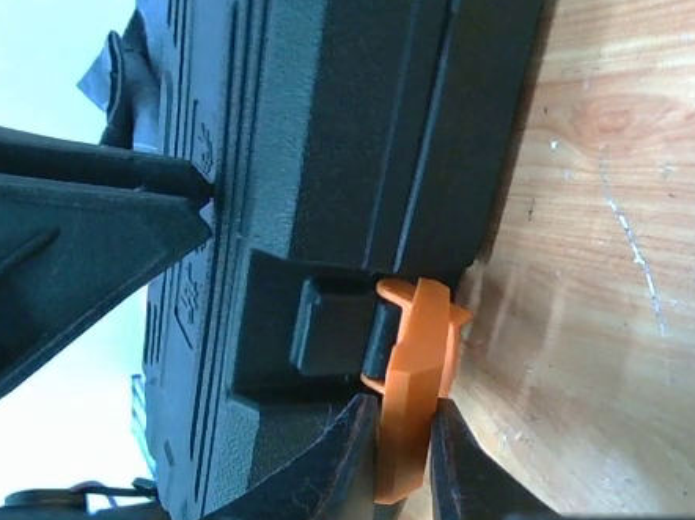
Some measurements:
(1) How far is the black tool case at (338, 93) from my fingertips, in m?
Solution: 0.074
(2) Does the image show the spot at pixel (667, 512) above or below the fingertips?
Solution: below
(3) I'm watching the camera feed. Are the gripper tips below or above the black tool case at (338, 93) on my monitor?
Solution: below
